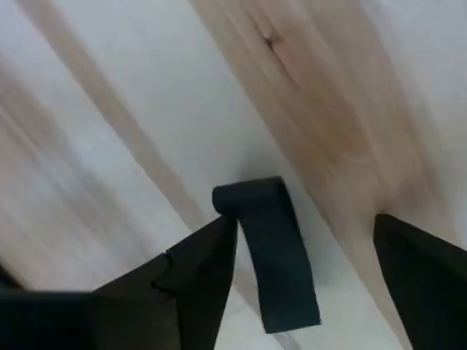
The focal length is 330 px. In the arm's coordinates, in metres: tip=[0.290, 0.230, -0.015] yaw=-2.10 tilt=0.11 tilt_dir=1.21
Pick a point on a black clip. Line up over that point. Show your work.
Black clip: at (268, 251)
Spot straight below the gripper: (308, 226)
Gap right in the picture ≈ -0.012 m
Gap up in the picture ≈ -0.005 m
Picture right, in the arm's axes = (cos(yaw), sin(yaw)) = (cos(-2.10), sin(-2.10)) = (-0.505, -0.863)
Picture up, in the arm's axes = (-sin(yaw), cos(yaw)) = (0.863, -0.505)
Move = gap right × picture right + gap up × picture up = -0.012 × (-0.505, -0.863) + (-0.005) × (0.863, -0.505) = (0.002, 0.013) m
Goal = tip + move = (0.290, 0.230) + (0.002, 0.013) = (0.292, 0.243) m
Length of the move = √(0.002² + 0.013²) = 0.013 m
Lined up before the move (within 0.02 m)? 0.013 < 0.02, so yes
